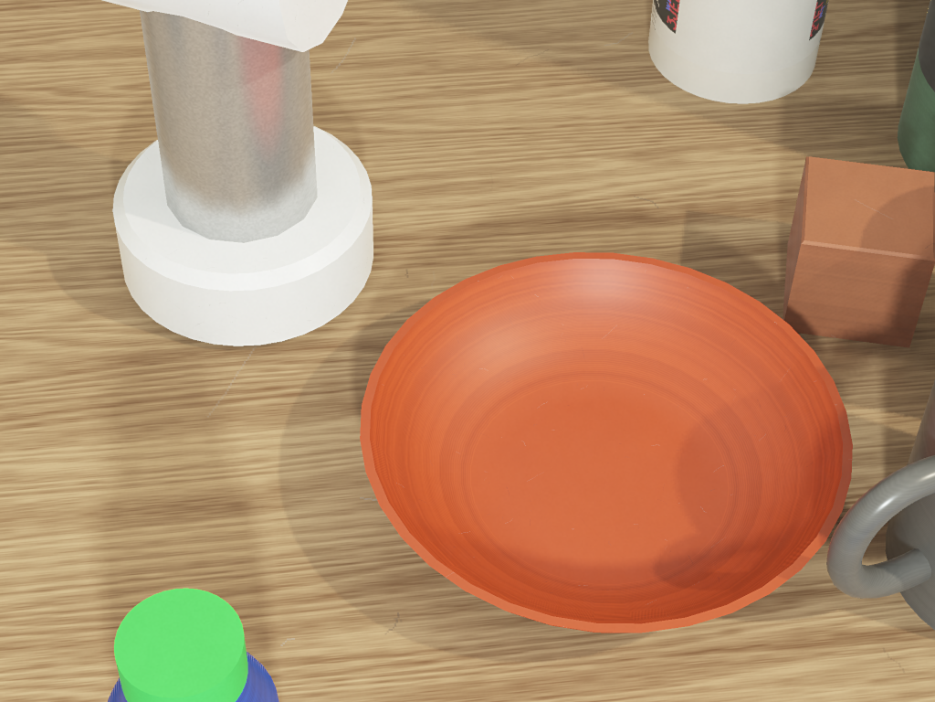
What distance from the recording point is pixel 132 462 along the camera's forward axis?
0.581m

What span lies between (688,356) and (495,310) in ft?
0.219

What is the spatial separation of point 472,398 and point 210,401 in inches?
3.47

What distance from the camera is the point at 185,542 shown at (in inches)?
22.06

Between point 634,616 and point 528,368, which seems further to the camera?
point 528,368

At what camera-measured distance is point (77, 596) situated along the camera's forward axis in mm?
546

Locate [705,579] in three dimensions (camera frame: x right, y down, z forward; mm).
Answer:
(72, 69, 544)

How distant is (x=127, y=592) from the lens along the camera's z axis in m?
0.547

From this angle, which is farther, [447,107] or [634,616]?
[447,107]

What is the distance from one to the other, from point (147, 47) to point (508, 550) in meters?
0.193

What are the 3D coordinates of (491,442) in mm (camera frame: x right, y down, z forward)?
(8, 30, 585)

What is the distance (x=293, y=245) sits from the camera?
601mm

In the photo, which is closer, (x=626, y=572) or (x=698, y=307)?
(x=626, y=572)

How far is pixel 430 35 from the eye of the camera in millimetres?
735

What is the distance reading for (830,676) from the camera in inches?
20.95

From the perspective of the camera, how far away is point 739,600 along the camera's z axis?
513 mm

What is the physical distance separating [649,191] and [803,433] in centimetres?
14.0

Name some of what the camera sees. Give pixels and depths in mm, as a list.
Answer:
- bowl (606, 442): 586 mm
